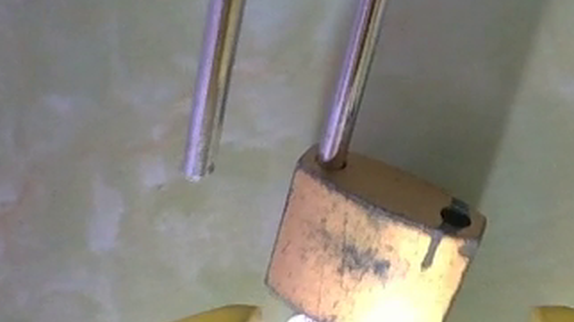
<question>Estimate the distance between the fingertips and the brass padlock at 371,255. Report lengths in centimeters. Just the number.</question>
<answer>1.1</answer>
